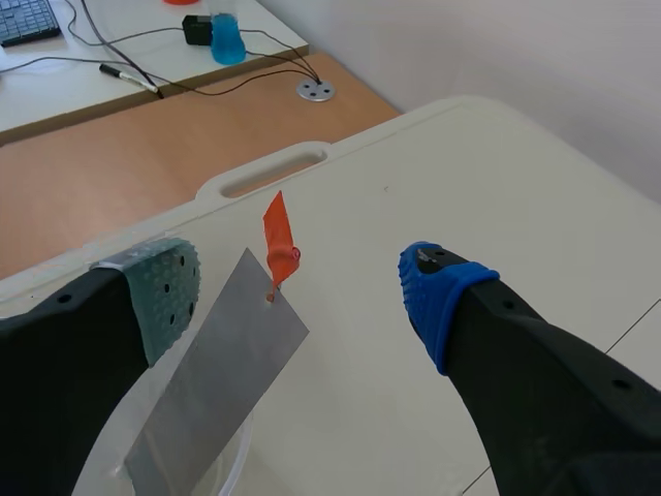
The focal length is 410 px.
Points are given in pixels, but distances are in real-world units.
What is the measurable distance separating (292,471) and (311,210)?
18.7cm

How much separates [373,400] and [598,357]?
189mm

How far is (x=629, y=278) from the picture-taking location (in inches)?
12.32

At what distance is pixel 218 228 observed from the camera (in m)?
0.309

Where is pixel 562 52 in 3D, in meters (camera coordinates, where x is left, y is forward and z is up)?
(-0.282, 0.500, 0.242)

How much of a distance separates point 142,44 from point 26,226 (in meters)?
0.475

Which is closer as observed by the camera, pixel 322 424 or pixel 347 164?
pixel 322 424

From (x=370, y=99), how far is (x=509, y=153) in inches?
18.17

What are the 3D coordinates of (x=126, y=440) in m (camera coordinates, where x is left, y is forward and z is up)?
(0.117, 0.223, -0.109)

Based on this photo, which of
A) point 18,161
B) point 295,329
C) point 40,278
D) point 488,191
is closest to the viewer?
point 295,329

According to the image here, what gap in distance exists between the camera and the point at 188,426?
17.3 centimetres

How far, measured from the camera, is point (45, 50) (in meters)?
0.800

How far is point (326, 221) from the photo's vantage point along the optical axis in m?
0.324

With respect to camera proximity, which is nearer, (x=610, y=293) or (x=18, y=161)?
(x=610, y=293)

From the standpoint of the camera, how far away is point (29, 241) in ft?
1.811

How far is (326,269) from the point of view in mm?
299

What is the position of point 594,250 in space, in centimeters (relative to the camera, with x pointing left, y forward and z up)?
(-21.0, 32.7, -0.4)

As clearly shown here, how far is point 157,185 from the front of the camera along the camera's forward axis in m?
0.627

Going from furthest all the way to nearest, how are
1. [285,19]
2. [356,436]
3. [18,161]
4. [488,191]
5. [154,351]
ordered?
1. [285,19]
2. [18,161]
3. [488,191]
4. [356,436]
5. [154,351]

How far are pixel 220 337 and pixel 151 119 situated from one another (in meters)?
0.677

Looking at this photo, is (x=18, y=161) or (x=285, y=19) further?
(x=285, y=19)

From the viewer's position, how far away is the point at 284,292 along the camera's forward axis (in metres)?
0.285

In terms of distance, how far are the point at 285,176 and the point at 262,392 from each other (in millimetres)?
257
